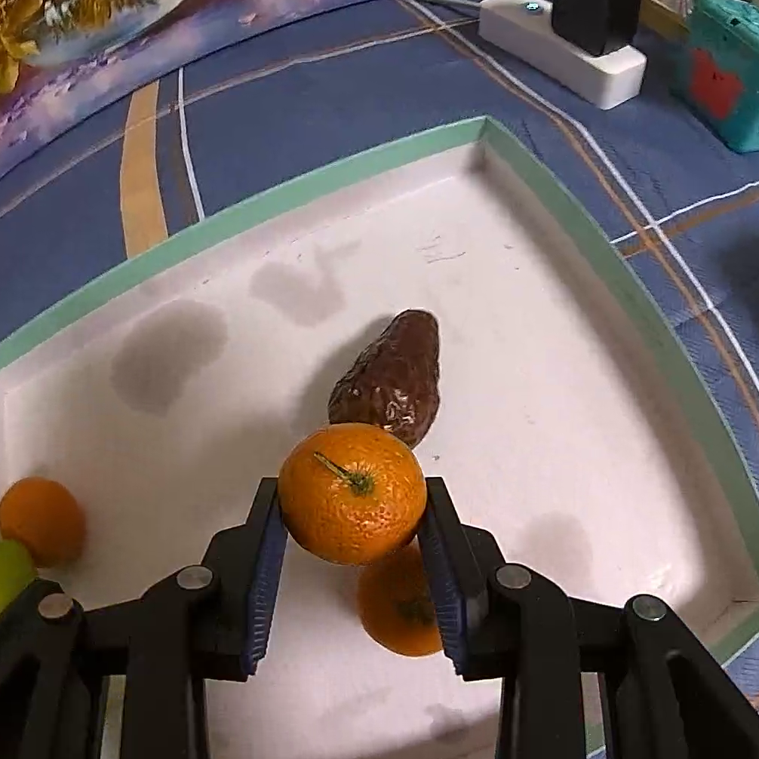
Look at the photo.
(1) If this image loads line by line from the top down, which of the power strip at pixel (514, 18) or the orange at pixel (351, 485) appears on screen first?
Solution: The power strip.
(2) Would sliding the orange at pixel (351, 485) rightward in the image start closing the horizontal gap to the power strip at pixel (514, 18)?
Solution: Yes.
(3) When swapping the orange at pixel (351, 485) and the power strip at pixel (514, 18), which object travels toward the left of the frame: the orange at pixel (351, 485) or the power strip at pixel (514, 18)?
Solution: The power strip.
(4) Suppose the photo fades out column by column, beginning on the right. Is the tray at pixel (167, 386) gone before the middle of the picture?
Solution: No.
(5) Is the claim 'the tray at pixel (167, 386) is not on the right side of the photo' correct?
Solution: Yes.
